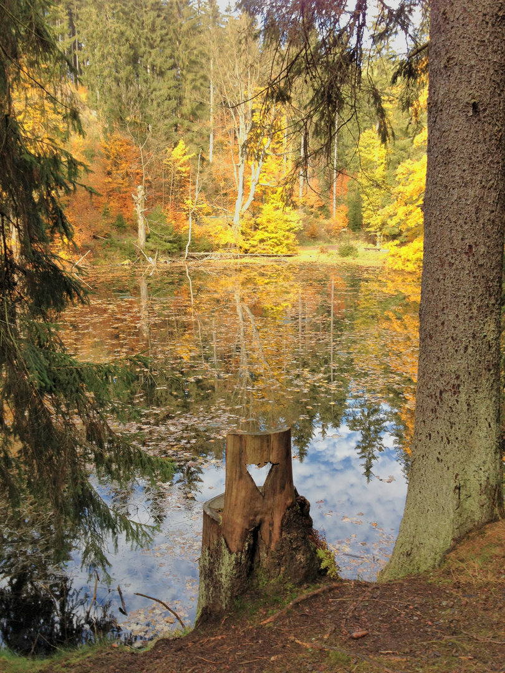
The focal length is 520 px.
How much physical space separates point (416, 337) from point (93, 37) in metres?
33.8

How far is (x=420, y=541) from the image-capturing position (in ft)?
10.4

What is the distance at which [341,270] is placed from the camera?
1104 inches

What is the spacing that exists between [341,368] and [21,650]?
7.42m

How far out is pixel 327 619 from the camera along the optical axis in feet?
8.80

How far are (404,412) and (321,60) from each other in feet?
17.1

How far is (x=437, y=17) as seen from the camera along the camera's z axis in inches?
122

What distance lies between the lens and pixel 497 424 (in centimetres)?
307

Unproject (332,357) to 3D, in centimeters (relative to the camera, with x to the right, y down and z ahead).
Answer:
(170, 46, 1109)

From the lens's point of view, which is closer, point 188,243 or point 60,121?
point 60,121

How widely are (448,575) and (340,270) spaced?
2617cm

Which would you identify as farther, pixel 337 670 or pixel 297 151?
pixel 297 151

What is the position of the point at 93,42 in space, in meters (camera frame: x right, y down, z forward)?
(-10.88, -20.12, 35.72)

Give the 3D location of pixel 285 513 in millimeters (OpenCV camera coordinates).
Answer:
(196, 1040, 3078)

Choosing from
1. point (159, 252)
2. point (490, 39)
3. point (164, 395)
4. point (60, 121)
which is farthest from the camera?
point (159, 252)

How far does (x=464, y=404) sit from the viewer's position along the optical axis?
3043 millimetres

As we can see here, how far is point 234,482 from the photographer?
3.05m

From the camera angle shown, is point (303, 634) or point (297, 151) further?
point (297, 151)

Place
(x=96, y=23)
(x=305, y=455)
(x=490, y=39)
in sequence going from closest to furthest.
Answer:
(x=490, y=39) → (x=305, y=455) → (x=96, y=23)

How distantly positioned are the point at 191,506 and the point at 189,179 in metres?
29.7

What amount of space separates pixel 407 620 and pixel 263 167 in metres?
31.5

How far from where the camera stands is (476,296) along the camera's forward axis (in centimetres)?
302

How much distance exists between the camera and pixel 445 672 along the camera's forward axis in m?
2.07
